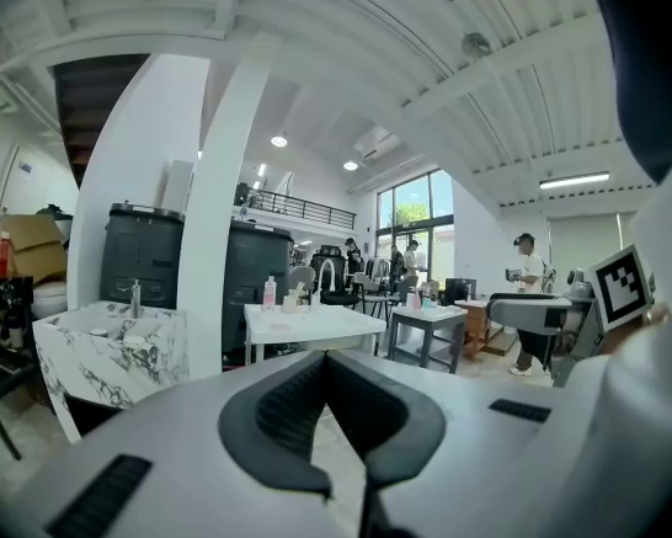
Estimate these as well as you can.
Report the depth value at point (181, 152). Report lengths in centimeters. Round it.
~184 cm
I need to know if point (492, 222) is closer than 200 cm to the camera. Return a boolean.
False
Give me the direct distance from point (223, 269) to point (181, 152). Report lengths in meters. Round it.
~2.51 m
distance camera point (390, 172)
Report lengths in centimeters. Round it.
~582 cm
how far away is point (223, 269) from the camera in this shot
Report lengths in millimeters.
~829 mm
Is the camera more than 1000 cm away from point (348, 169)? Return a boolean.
False
